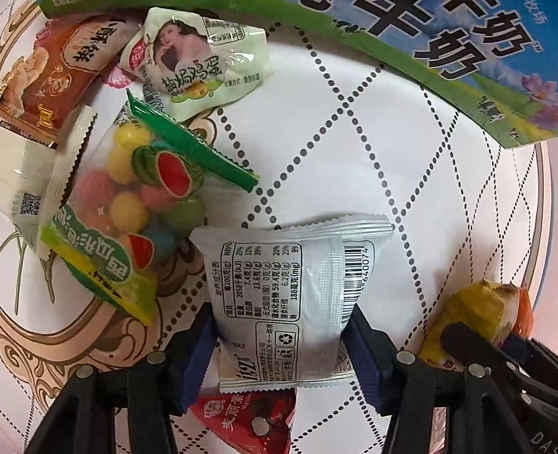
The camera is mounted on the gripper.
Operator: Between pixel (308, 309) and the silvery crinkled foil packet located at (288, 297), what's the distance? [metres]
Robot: Approximately 0.009m.
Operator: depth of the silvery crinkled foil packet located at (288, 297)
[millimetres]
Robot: Approximately 93mm.
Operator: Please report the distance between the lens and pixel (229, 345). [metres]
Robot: Approximately 0.100m.
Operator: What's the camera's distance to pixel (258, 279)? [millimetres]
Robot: Approximately 93mm.
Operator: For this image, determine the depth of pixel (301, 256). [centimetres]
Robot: Approximately 9.2cm.
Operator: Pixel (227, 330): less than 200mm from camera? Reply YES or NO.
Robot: YES.
